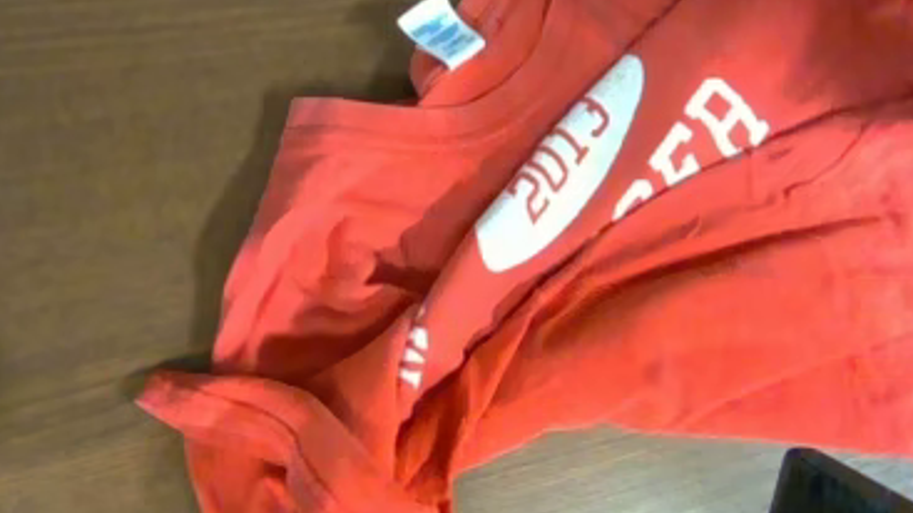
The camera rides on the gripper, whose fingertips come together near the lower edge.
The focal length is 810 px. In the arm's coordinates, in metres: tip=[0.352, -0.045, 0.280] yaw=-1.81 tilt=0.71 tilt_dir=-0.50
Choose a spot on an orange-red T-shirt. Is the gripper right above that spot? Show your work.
Orange-red T-shirt: at (677, 232)
Spot straight below the gripper: (248, 419)
Offset right in the image ~ 0.229 m
Offset up in the image ~ 0.100 m
Image right, in the arm's axes = (cos(yaw), sin(yaw)) = (cos(-1.81), sin(-1.81)) = (-0.237, -0.972)
Image up, in the arm's axes = (-sin(yaw), cos(yaw)) = (0.972, -0.237)
Move = offset right * image right + offset up * image up = 0.229 * (-0.237, -0.972) + 0.100 * (0.972, -0.237) = (0.043, -0.246) m
New position = tip + move = (0.352, -0.045) + (0.043, -0.246) = (0.395, -0.291) m
Distance to move = sqrt(0.043**2 + (-0.246)**2) = 0.250 m
Lined up (within 0.02 m)? 0.250 >= 0.02, so no
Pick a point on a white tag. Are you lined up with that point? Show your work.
White tag: at (436, 26)
Spot straight below the gripper: (248, 419)
Offset right in the image ~ 0.085 m
Offset up in the image ~ 0.195 m
Image right, in the arm's axes = (cos(yaw), sin(yaw)) = (cos(-1.81), sin(-1.81)) = (-0.237, -0.972)
Image up, in the arm's axes = (-sin(yaw), cos(yaw)) = (0.972, -0.237)
Move = offset right * image right + offset up * image up = 0.085 * (-0.237, -0.972) + 0.195 * (0.972, -0.237) = (0.169, -0.129) m
New position = tip + move = (0.352, -0.045) + (0.169, -0.129) = (0.521, -0.174) m
Distance to move = sqrt(0.169**2 + (-0.129)**2) = 0.213 m
Lined up (within 0.02 m)? 0.213 >= 0.02, so no
